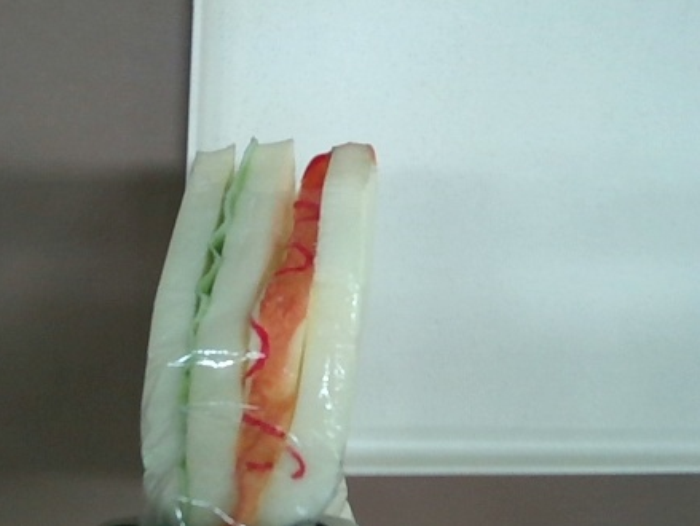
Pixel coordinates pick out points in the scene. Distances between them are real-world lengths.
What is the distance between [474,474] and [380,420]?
0.062 metres

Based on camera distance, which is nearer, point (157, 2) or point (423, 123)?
point (157, 2)

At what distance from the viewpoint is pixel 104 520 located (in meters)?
0.296

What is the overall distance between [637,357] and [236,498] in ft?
0.865

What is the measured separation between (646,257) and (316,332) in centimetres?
23.3

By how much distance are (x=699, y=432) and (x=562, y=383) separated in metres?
0.089

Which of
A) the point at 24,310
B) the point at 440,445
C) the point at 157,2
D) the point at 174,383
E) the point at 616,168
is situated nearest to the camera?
the point at 174,383

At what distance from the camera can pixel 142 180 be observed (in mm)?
260

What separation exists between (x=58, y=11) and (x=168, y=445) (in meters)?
0.196

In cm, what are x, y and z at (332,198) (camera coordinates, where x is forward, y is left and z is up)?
(14.3, 0.4, 1.5)

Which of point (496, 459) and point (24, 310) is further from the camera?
point (496, 459)

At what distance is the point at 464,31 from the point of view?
26.4 cm

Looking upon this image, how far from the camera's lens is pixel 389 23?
0.258 metres

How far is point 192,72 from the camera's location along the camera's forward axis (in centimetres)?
24.7

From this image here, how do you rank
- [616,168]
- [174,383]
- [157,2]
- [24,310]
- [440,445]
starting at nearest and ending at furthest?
[174,383] → [157,2] → [24,310] → [616,168] → [440,445]

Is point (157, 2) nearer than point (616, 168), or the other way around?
point (157, 2)

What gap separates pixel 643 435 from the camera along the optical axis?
0.333 metres

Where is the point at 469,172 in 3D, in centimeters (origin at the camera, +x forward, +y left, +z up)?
(28.0, -5.4, 4.1)

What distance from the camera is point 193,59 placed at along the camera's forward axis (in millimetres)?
245

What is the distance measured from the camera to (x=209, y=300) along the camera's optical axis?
0.134 meters

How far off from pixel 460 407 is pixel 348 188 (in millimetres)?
196

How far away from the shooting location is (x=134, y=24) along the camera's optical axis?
0.800 ft

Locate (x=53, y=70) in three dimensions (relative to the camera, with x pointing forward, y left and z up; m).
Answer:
(0.243, 0.120, 0.078)
